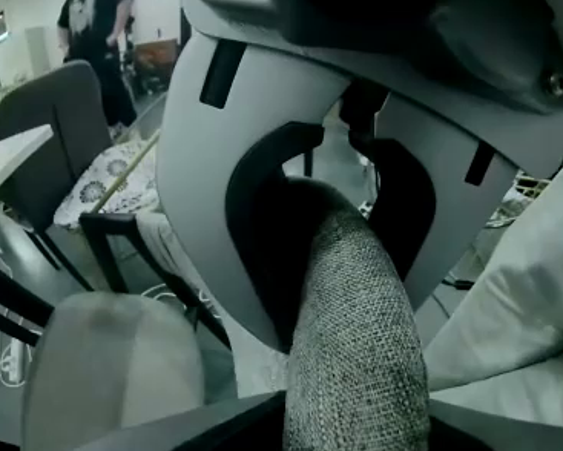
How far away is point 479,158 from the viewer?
0.060 metres

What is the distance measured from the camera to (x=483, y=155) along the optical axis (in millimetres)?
60

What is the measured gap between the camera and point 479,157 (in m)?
0.060

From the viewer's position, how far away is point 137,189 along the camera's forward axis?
636mm

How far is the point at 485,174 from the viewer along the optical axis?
0.061 m

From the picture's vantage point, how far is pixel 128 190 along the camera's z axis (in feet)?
2.092
